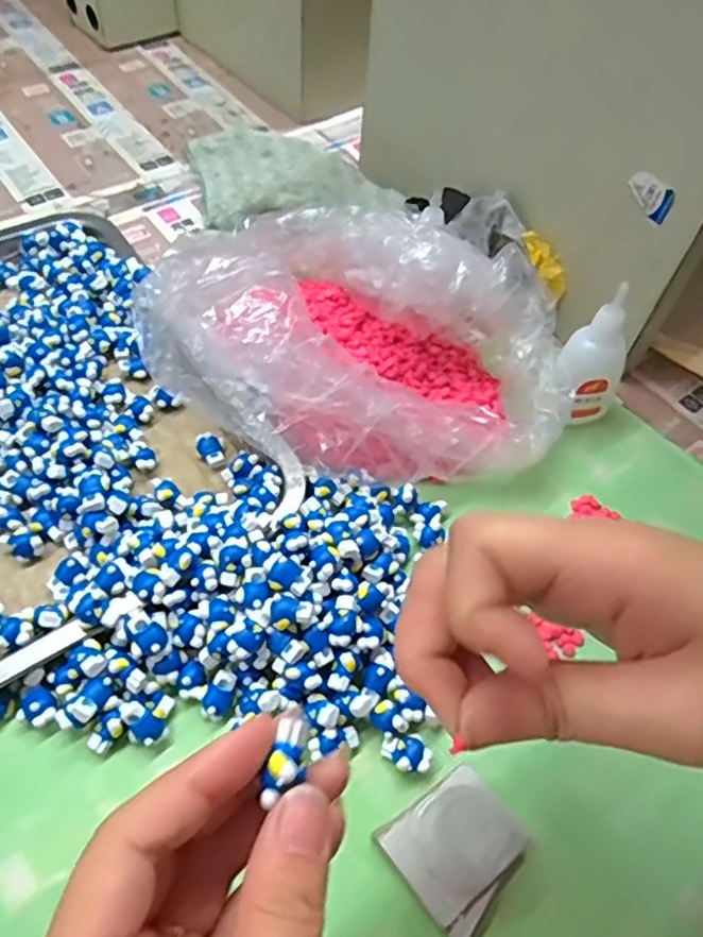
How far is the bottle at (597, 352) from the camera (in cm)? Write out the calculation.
Edge pixels: (625, 282), (571, 424)
True span ≈ 8.9 cm
Span in pixels = √((625 − 571)² + (424 − 282)²) = 152 px
Focal length ≈ 660 px
Depth = focal length × true span ÷ span in pixels = 660 × 8.9 ÷ 152 = 38.6 cm
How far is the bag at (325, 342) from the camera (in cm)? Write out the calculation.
Edge pixels: (140, 342), (555, 342)
True span ≈ 24.5 cm
Span in pixels = 555 − 140 = 415 px
Depth = focal length × true span ÷ span in pixels = 660 × 24.5 ÷ 415 = 39.0 cm
